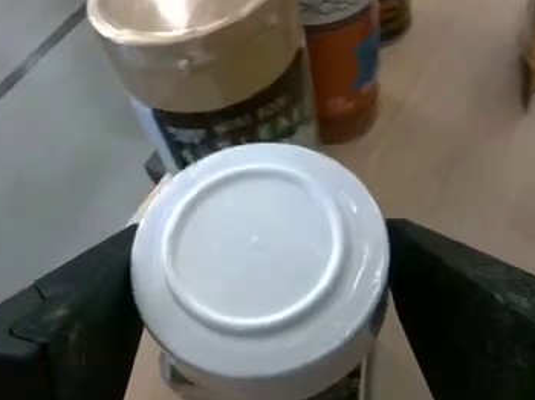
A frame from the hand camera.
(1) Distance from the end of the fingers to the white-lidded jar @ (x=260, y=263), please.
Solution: 2.6 cm
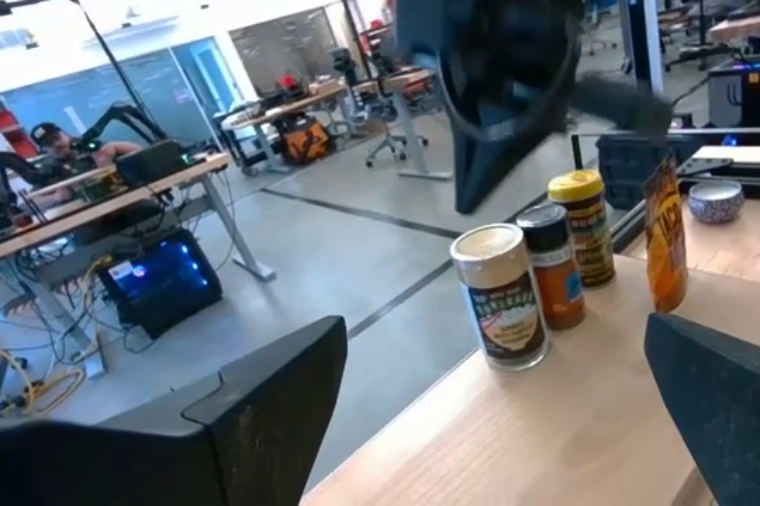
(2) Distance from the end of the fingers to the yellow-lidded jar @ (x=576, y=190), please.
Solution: 32.4 cm
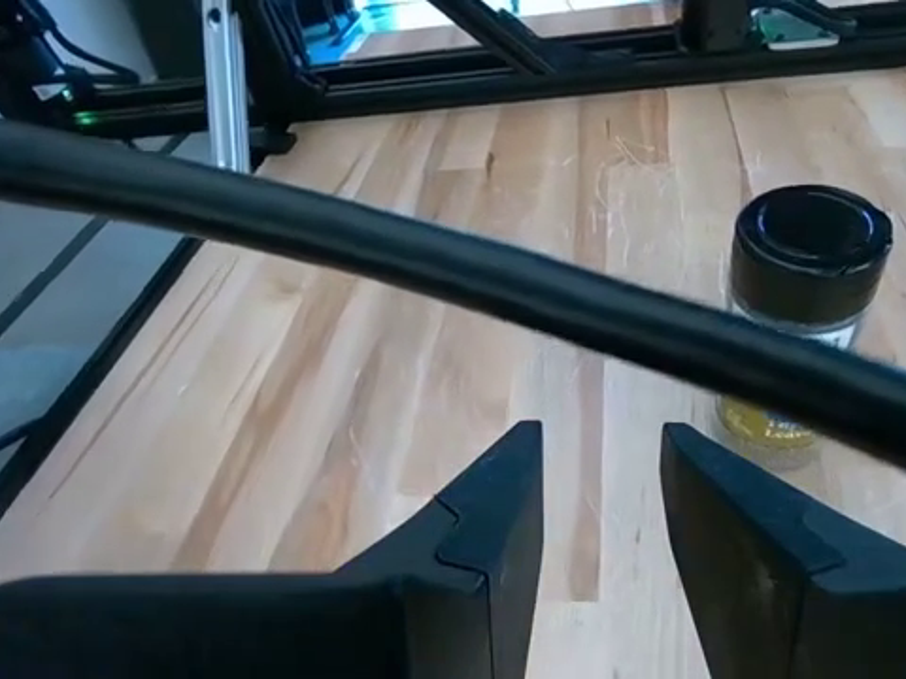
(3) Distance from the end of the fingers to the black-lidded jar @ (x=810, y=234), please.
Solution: 10.7 cm
